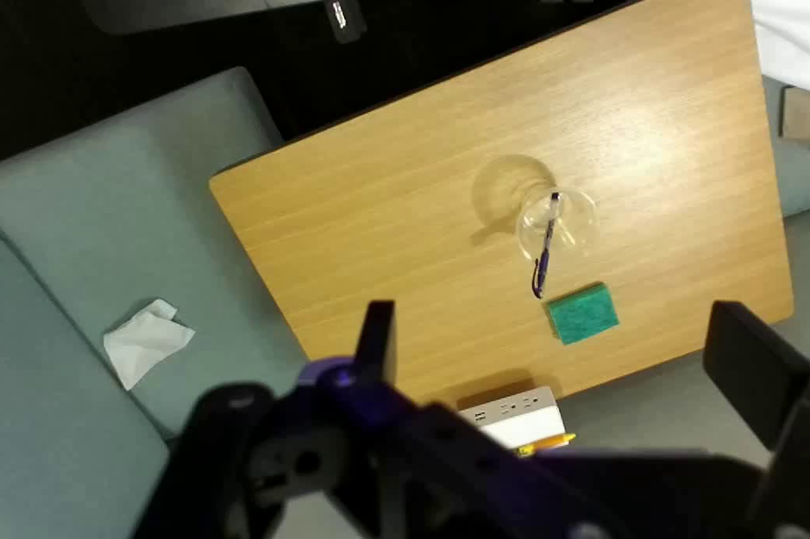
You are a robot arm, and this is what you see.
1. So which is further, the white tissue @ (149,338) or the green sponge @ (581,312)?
the white tissue
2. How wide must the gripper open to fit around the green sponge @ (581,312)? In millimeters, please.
82 millimeters
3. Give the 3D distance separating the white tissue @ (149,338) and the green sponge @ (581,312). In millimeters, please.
751 millimeters
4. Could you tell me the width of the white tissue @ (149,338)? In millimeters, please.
91 millimeters
